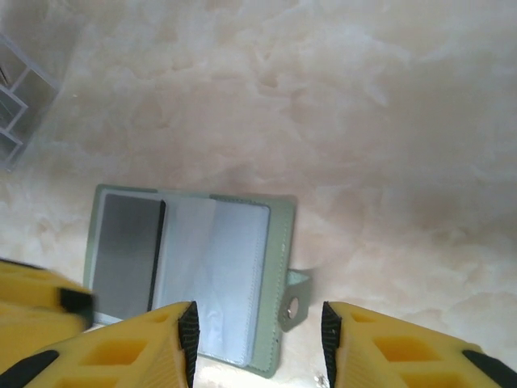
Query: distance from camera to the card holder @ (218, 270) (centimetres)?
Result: 20.1
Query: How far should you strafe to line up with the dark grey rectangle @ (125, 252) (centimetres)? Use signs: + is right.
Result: -9.8
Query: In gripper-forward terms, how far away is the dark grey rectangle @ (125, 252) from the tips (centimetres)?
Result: 12.4
